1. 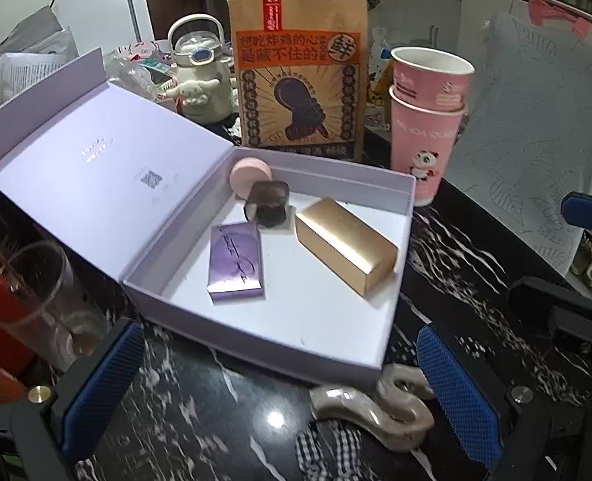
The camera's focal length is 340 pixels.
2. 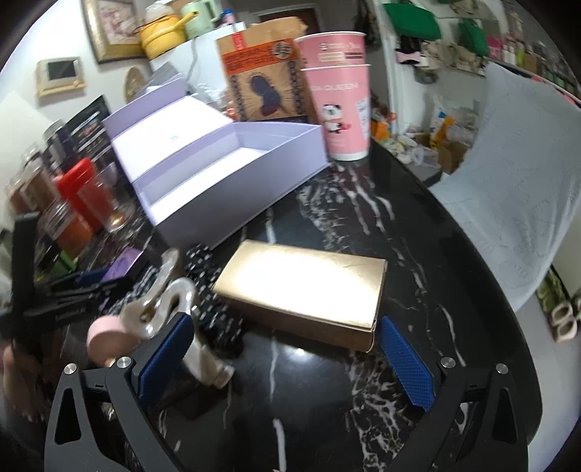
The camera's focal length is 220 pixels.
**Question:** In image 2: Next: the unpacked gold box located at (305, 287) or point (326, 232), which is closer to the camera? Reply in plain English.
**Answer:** Measured from the camera, the closer of the unpacked gold box located at (305, 287) and point (326, 232) is the unpacked gold box located at (305, 287).

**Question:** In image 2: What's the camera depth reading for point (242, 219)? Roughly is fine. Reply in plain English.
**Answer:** Along the camera's viewing axis, point (242, 219) is 226 mm out.

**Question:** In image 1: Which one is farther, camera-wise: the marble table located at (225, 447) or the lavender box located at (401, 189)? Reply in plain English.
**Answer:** Comparing the marble table located at (225, 447) with the lavender box located at (401, 189), the object at greater depth is the lavender box.

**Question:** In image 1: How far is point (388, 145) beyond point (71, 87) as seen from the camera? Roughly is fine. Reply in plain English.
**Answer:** Point (388, 145) is farther from the camera than point (71, 87) by 160 mm.

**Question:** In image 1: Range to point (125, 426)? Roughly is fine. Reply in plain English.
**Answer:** From where the picture was taken, point (125, 426) is about 226 mm away.

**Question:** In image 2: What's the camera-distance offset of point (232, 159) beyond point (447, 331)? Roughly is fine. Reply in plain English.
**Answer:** How much farther point (232, 159) is than point (447, 331) from the camera: 259 mm.

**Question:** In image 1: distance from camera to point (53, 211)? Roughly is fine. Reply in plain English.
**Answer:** The range from the camera to point (53, 211) is 262 mm.

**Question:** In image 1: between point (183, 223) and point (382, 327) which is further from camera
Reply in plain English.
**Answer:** Of point (183, 223) and point (382, 327), the one with the larger depth is point (183, 223).

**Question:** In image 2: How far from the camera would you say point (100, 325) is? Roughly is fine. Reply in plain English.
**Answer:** Point (100, 325) has a depth from the camera of 116 mm.

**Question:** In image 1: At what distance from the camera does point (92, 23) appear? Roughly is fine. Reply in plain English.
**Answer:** From the look of it, point (92, 23) is 680 mm from the camera.

